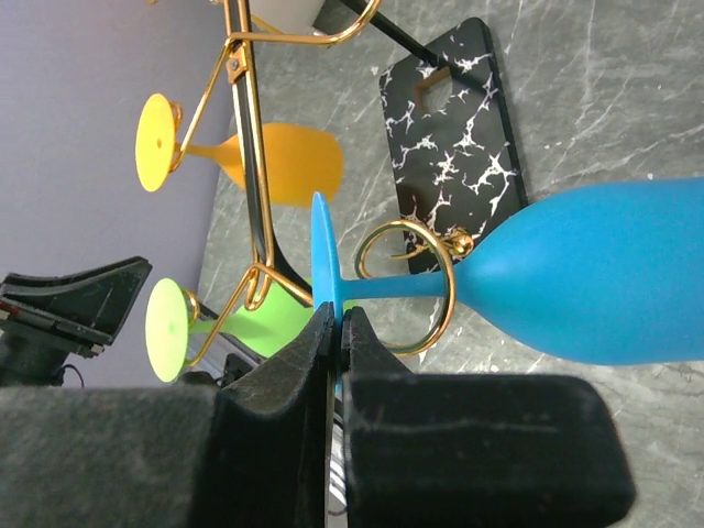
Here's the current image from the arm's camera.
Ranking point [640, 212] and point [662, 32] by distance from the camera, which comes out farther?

point [662, 32]

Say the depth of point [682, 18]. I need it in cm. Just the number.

35.2

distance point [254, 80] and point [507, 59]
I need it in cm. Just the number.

30.1

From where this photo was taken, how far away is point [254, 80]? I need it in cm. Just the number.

26.6

